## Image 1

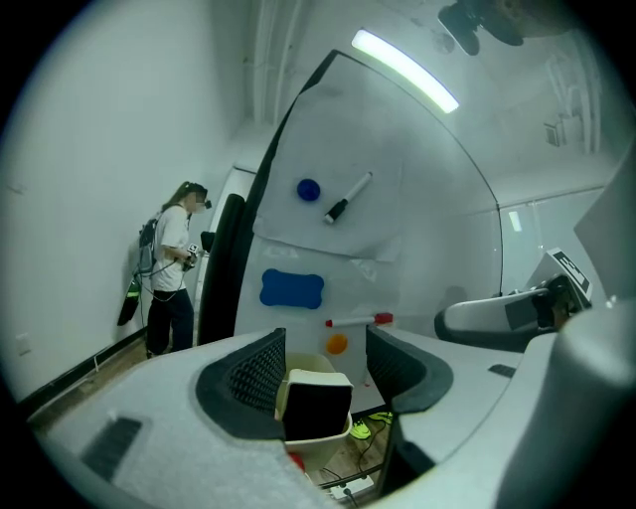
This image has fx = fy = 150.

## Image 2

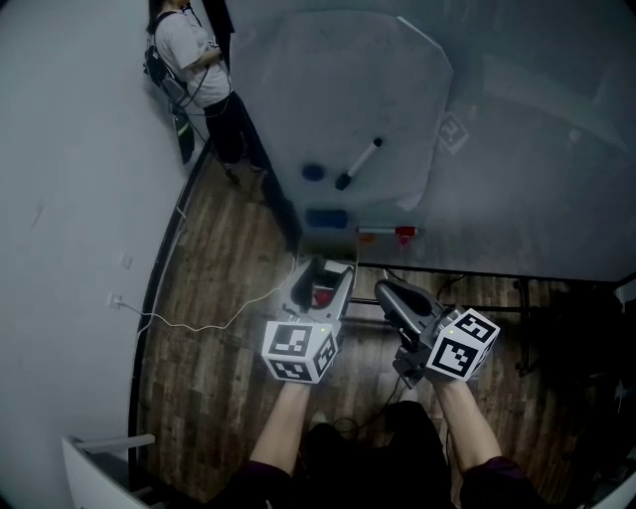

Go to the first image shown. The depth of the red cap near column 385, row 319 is 21 cm.
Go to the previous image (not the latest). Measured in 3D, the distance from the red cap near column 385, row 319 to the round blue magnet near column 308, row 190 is 21 cm.
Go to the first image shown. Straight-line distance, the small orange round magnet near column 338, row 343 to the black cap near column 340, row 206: 18 cm.
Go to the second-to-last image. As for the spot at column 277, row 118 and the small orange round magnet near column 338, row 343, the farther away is the spot at column 277, row 118.
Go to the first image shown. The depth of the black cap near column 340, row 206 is 19 cm.
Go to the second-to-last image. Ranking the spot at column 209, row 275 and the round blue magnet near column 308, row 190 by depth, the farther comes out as the round blue magnet near column 308, row 190.
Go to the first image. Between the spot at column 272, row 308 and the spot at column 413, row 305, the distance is 24 cm.
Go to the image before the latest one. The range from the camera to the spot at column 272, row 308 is 16 cm.
